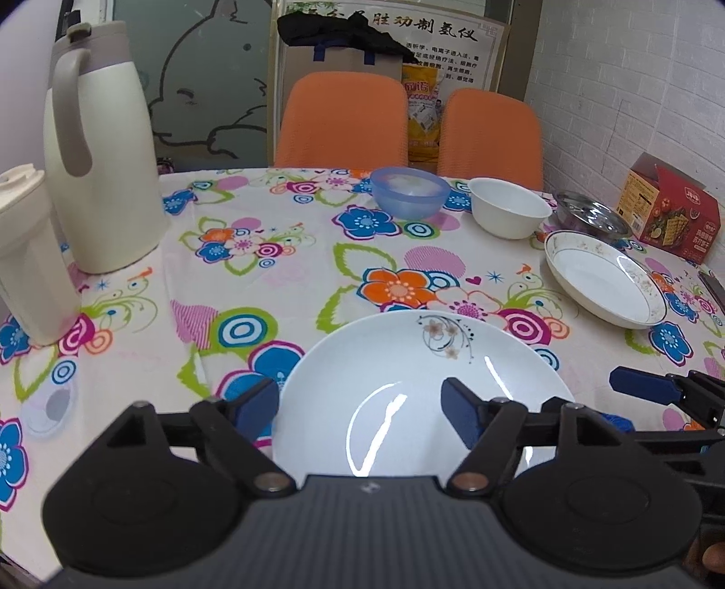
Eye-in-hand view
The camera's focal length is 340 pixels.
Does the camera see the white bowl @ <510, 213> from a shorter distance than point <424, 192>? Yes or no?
yes
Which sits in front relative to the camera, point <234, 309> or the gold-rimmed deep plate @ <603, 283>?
point <234, 309>
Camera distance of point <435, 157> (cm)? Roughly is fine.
121cm
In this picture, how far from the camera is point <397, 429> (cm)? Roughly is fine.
19cm
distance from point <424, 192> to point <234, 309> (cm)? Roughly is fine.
27cm
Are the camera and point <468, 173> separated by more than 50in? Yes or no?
no
